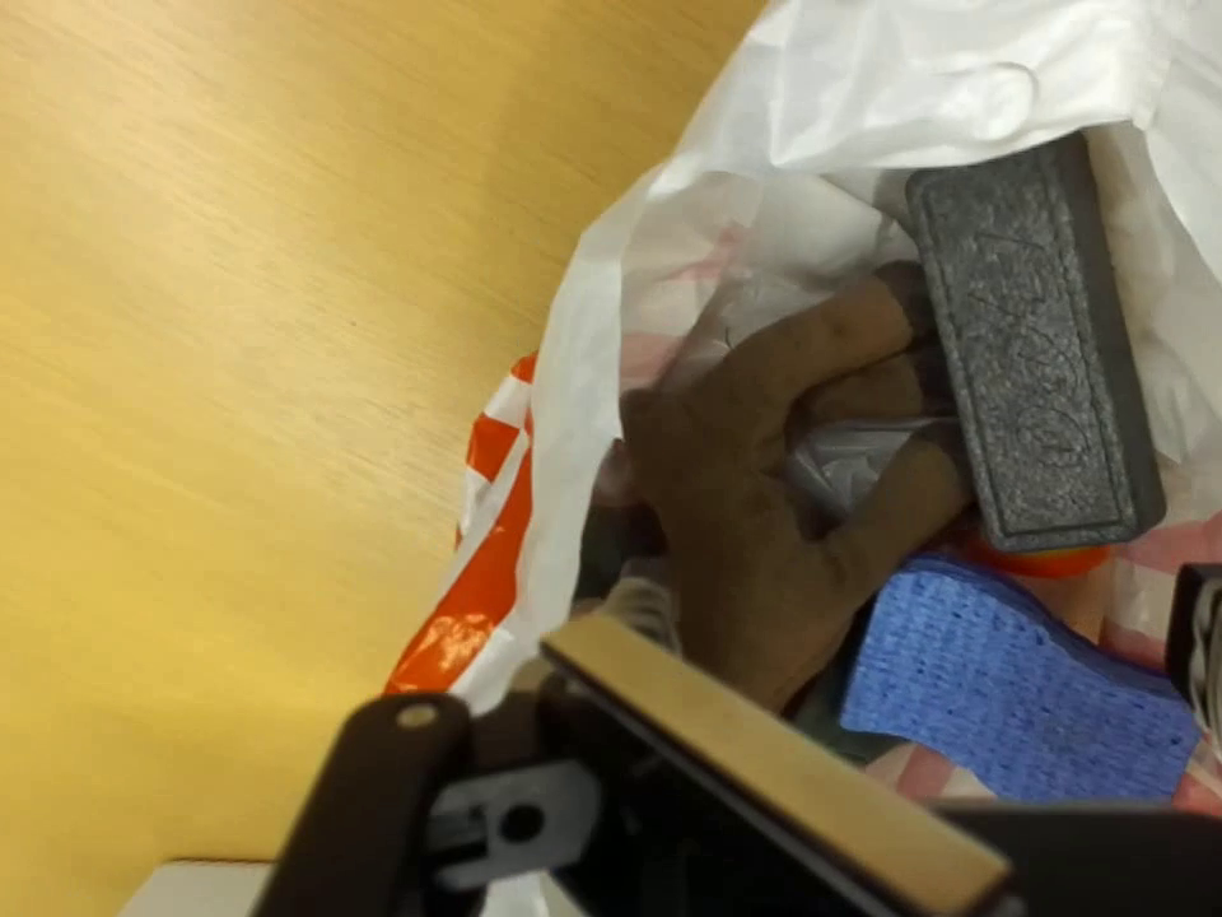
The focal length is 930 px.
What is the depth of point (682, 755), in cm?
9.0
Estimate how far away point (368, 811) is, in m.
0.086
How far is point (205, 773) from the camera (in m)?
0.499
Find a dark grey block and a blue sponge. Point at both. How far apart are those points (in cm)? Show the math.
Dark grey block: pixel (1006, 212), depth ≈ 26.0 cm
Blue sponge: pixel (978, 683), depth ≈ 31.0 cm
Difference in the image plane ≈ 14.3 cm
Depth difference = 31.0 − 26.0 = 5.0 cm
Distance = √(difference in the image plane² + depth difference²) = √(14.3² + 5.0²) = 15.1 cm
